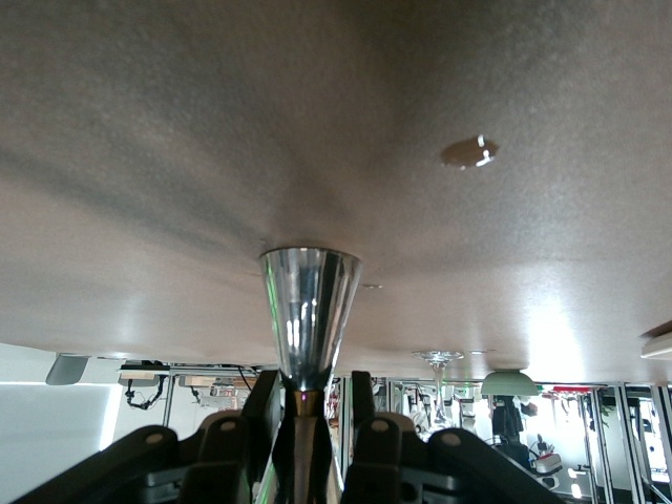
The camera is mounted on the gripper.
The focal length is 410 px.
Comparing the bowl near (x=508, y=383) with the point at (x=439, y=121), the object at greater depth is the bowl near (x=508, y=383).
